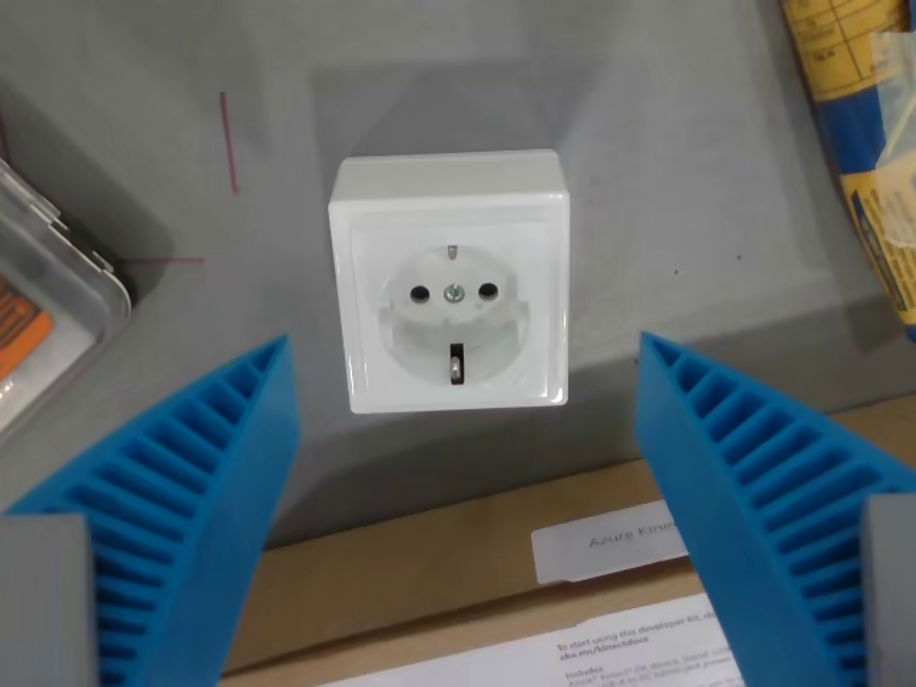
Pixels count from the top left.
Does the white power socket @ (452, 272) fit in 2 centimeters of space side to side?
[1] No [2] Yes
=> 1
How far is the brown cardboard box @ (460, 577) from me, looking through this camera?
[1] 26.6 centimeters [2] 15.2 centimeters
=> 1
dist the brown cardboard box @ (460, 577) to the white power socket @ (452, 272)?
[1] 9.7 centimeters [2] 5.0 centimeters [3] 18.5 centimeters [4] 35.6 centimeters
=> 1
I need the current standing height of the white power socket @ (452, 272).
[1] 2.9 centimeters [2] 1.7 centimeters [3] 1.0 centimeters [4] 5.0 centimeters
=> 4
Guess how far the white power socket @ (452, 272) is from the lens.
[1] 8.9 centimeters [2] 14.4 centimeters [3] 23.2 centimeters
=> 3
